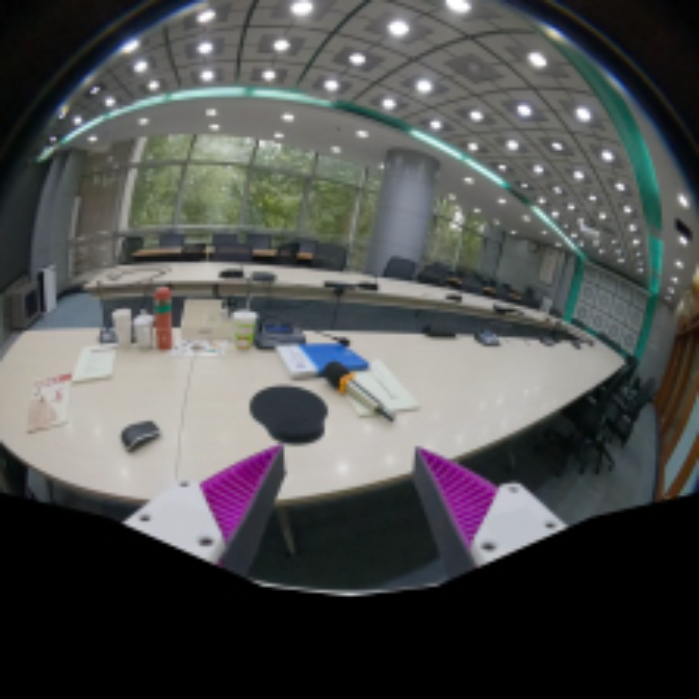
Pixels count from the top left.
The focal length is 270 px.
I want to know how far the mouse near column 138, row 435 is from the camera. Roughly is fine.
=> around 44 cm
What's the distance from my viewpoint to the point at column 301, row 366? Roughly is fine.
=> around 88 cm
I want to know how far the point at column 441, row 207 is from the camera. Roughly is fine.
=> around 644 cm
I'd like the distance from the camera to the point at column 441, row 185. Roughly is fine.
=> around 535 cm
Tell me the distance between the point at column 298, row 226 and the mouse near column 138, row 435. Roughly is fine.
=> around 577 cm
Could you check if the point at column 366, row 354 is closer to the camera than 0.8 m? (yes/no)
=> no
